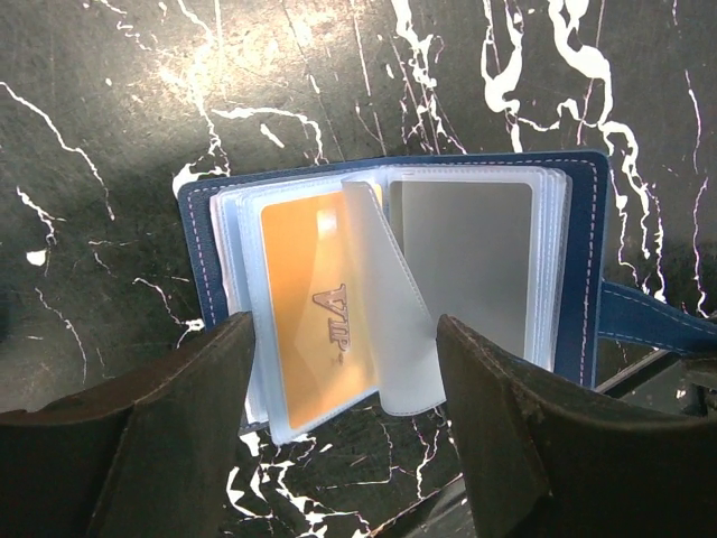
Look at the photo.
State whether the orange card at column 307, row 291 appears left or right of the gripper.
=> left
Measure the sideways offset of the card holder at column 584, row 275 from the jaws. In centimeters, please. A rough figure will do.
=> right: 8 centimeters
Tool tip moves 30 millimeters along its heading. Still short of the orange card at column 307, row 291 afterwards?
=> no
